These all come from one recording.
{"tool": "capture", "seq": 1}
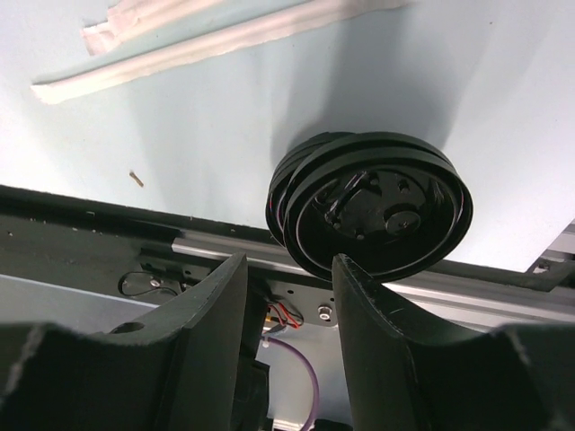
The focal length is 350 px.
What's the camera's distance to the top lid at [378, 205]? About 180 millimetres
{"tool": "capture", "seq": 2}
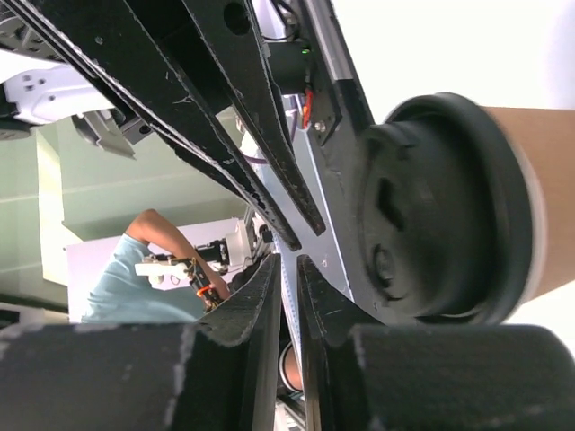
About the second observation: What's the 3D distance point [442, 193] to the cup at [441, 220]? About 8 millimetres
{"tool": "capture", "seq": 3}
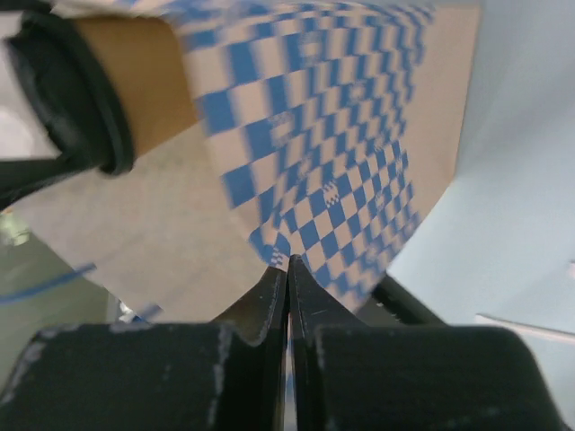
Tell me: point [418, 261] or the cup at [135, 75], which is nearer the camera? The cup at [135, 75]
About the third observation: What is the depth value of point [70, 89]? About 163 millimetres
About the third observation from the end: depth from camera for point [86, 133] About 249 millimetres
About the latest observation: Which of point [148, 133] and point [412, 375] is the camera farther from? Point [148, 133]
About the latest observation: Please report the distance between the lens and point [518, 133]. About 304 millimetres
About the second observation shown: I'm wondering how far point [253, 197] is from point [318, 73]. About 332 millimetres
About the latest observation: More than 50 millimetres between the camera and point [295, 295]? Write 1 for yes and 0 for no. 1
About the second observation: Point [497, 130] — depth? About 101 millimetres
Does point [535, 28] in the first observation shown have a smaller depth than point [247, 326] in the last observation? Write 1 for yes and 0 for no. 0
